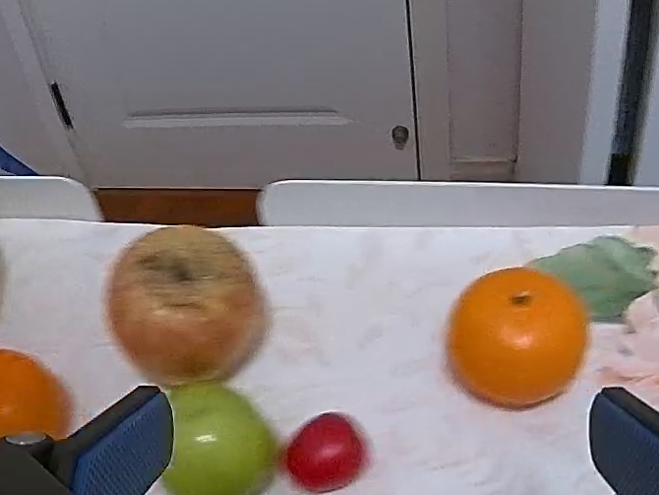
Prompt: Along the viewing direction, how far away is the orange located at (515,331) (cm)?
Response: 29.2cm

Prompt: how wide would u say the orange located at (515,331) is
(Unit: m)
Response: 0.058m

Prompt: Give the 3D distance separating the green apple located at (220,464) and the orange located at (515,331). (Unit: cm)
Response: 12.8cm

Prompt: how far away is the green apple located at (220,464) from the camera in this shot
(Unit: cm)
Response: 26.4cm

